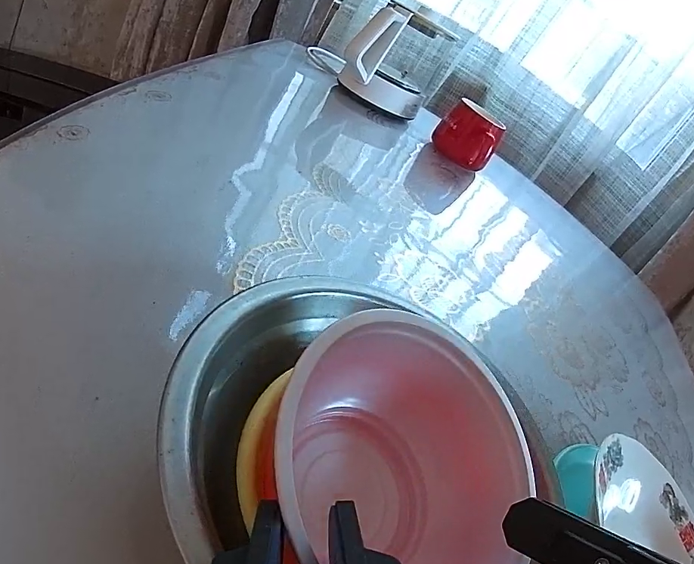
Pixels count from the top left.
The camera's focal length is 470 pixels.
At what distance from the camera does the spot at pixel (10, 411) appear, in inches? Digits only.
5.6
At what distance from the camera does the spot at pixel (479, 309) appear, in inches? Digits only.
14.7
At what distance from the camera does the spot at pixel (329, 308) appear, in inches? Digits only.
7.7
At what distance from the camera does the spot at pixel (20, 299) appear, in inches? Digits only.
7.1
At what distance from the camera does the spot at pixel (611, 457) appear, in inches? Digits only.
9.6
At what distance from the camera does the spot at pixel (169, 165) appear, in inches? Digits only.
12.3
